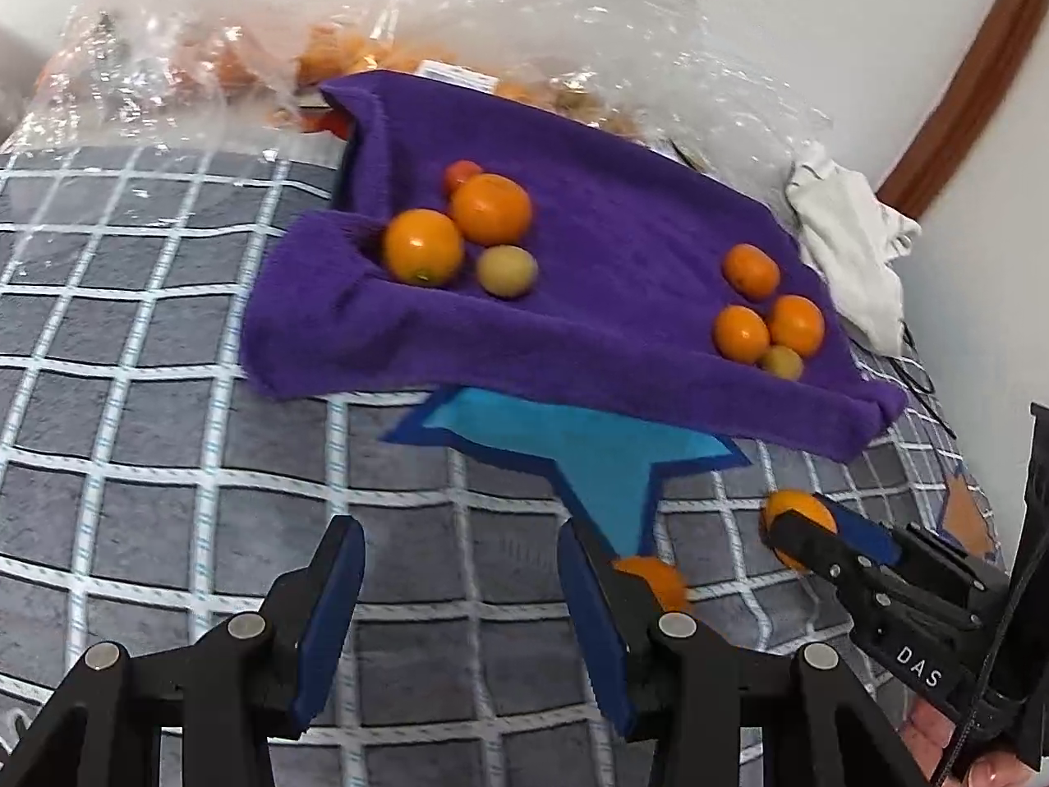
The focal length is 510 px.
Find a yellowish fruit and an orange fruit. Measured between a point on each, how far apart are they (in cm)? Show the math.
Yellowish fruit: at (508, 269), depth ≈ 21.2 cm
Orange fruit: at (420, 243), depth ≈ 19.4 cm
Offset across the image ≈ 3.7 cm
Depth offset = 21.2 - 19.4 = 1.8 cm
Distance = √(offset across the image² + depth offset²) = √(3.7² + 1.8²) = 4.1 cm
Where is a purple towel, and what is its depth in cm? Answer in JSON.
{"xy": [631, 236], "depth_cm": 29.6}
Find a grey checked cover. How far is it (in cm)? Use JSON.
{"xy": [51, 462], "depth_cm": 12.8}
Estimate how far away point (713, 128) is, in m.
0.38
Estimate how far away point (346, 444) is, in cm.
17.0
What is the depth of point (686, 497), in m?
0.20
